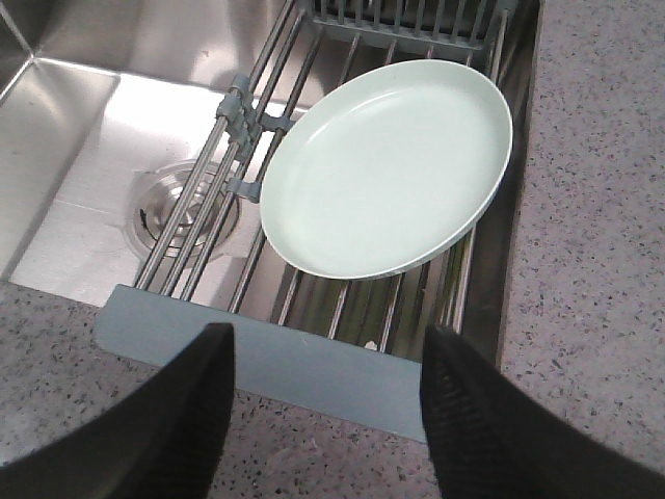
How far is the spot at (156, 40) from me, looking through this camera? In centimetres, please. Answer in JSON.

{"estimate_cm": 55.4}

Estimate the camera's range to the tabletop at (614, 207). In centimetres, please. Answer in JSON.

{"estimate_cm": 28.5}

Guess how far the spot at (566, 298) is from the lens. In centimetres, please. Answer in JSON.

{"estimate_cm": 25.7}

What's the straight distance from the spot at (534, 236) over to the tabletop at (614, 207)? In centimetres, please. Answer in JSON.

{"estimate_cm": 5.1}

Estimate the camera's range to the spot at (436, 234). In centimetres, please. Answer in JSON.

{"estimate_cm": 29.8}

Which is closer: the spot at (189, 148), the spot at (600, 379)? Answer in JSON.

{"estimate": "spot at (600, 379)"}

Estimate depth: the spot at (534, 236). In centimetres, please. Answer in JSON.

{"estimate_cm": 27.7}

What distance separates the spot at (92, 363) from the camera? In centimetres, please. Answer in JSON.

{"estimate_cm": 27.3}

